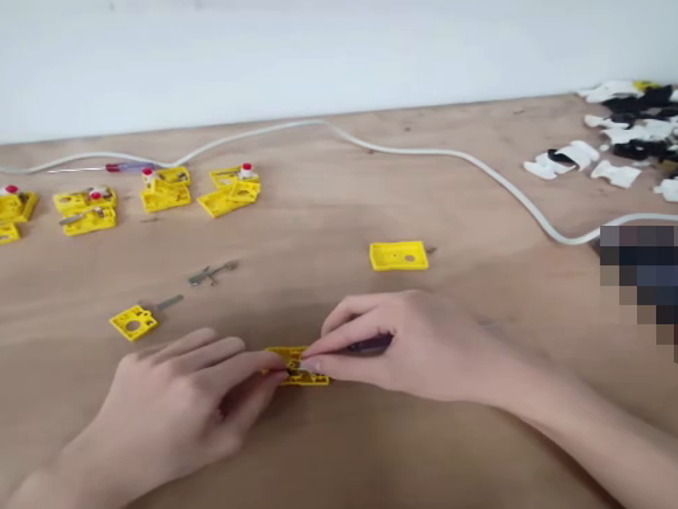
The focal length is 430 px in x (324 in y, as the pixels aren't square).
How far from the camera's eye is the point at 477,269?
39.2cm

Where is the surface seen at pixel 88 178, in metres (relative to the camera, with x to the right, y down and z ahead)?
(-0.285, -0.113, 0.475)

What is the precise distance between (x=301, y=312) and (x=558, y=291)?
8.69 inches

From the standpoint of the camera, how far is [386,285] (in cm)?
38.0

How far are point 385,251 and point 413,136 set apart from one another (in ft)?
0.765

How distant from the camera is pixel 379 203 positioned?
1.475ft

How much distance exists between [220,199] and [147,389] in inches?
10.25

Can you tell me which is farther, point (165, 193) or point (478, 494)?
point (165, 193)

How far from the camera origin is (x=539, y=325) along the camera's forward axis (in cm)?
36.2

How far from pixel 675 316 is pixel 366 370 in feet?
0.811

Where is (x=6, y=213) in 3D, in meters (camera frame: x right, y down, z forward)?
(-0.344, -0.056, 0.427)

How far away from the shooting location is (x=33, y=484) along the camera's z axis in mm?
241

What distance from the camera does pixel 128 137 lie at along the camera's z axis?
0.527 m

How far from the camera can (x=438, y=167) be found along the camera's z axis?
1.594 ft

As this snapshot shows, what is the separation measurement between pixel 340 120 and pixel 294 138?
76 mm

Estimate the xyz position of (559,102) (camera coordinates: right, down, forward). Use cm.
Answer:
(28.7, -26.4, 58.0)

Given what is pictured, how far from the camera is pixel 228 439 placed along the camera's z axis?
259 mm

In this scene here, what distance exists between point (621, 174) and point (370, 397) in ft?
1.330

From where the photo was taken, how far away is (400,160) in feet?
1.623
